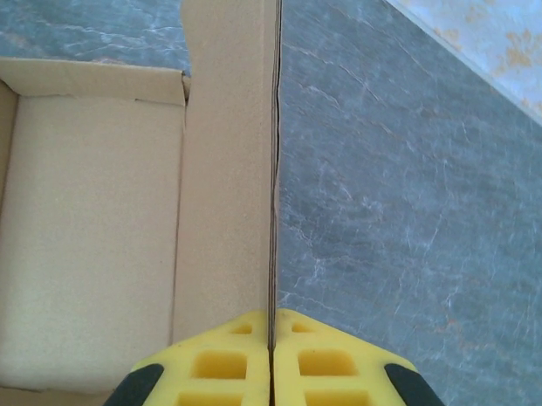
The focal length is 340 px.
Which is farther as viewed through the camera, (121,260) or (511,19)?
(511,19)

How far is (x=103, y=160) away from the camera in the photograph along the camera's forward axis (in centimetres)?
31.2

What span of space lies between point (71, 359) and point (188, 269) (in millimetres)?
121

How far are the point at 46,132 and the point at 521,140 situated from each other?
50.5 centimetres

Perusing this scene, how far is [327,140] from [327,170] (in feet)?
0.109

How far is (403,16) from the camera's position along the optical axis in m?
0.397

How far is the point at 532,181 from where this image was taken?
387mm

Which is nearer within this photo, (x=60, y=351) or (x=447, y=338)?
(x=60, y=351)

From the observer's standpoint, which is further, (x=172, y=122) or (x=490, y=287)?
(x=490, y=287)

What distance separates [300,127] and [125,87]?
0.172m

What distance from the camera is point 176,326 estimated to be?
29.3 cm

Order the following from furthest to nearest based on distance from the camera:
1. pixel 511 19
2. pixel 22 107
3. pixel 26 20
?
1. pixel 511 19
2. pixel 26 20
3. pixel 22 107

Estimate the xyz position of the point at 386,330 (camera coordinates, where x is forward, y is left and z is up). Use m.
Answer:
(0.335, -0.114, -0.125)

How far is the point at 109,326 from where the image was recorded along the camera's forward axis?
28.9 centimetres

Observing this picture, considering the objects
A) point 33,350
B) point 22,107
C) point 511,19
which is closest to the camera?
point 33,350

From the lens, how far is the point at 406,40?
0.392 m

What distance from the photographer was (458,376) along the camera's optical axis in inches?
13.33

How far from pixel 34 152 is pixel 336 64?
0.313 meters

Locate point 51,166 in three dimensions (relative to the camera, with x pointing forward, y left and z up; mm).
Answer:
(305, 198, 33)

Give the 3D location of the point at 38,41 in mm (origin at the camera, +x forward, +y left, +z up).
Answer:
(330, 227, 158)

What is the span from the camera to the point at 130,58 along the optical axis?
0.341 meters

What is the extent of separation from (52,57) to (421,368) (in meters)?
0.474

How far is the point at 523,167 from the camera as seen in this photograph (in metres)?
0.388
